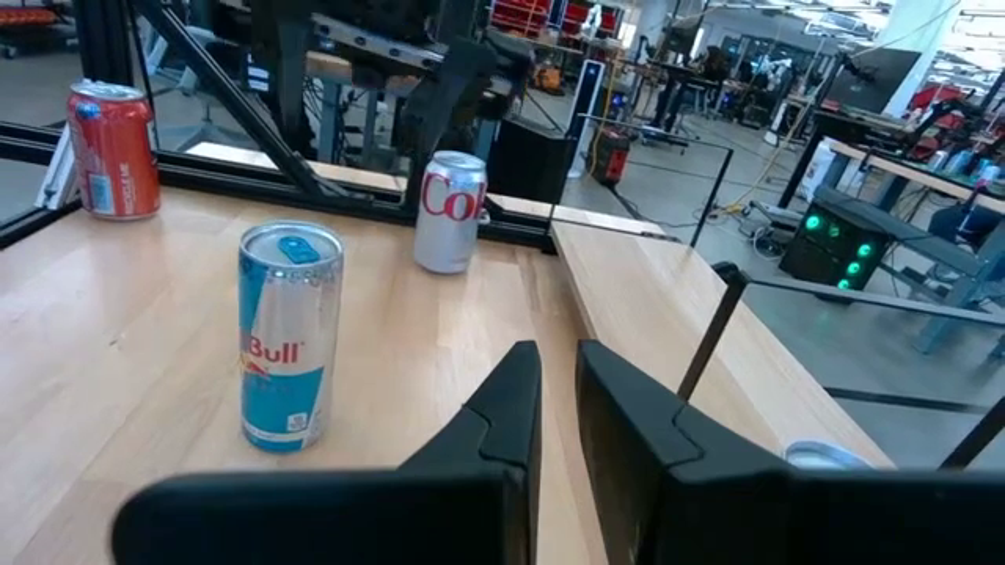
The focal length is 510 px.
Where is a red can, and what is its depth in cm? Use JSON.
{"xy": [110, 112], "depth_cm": 46.6}
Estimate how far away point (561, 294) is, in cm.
58.0
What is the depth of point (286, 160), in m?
0.614
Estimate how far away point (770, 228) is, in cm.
363.2
